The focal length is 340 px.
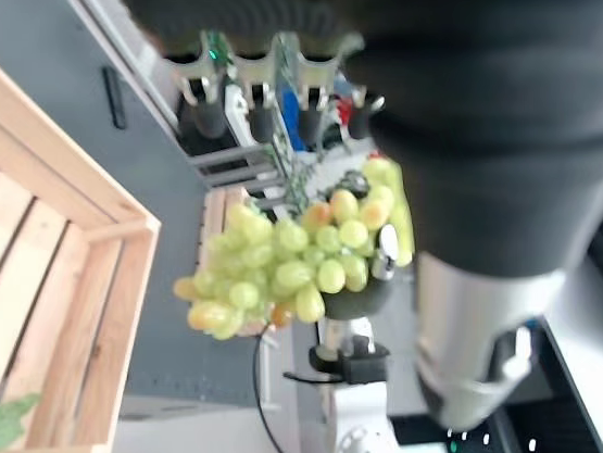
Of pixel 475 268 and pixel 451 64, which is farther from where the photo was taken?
pixel 475 268

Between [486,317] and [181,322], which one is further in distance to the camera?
[181,322]

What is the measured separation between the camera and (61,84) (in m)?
0.649

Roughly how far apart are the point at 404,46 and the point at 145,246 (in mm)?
538

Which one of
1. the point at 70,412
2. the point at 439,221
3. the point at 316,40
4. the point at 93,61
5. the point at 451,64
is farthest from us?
the point at 93,61

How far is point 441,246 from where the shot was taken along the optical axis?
3.34 inches

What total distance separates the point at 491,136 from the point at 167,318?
822mm

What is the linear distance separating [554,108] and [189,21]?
0.274ft

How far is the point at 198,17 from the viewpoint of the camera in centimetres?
8.7

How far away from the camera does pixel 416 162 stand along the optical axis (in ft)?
0.236

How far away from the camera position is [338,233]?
228 millimetres

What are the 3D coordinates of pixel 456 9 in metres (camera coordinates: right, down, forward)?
(0.023, -0.033, 0.052)

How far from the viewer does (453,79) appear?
58 mm

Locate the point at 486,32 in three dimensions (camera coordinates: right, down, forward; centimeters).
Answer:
(2.8, -2.9, 5.2)

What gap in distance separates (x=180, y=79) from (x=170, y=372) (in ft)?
2.407

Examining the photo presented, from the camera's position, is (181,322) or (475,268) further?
(181,322)

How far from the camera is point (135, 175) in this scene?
803 millimetres

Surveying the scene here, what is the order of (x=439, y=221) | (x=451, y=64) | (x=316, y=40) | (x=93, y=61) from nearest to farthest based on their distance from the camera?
(x=451, y=64)
(x=439, y=221)
(x=316, y=40)
(x=93, y=61)

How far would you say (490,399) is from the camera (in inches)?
4.75

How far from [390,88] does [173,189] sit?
3.092 feet

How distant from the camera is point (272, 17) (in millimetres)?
85

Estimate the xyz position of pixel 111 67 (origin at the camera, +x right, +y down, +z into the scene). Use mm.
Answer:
(-441, -369, 811)

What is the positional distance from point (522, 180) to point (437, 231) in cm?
2.3
